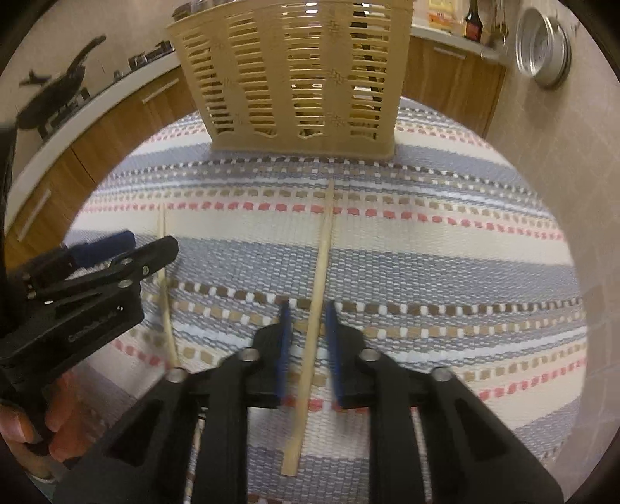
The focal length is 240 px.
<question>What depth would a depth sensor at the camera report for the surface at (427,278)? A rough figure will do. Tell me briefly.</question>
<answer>0.14 meters.</answer>
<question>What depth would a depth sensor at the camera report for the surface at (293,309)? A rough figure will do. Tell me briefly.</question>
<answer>0.14 meters.</answer>
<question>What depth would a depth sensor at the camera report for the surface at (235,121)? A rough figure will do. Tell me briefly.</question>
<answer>0.19 meters.</answer>
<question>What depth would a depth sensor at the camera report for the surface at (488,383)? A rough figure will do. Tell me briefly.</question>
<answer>0.10 meters.</answer>
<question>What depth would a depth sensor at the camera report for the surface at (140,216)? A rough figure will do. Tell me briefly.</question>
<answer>0.18 meters.</answer>
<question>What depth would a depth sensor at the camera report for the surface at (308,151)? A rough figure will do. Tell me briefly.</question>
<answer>0.20 meters.</answer>
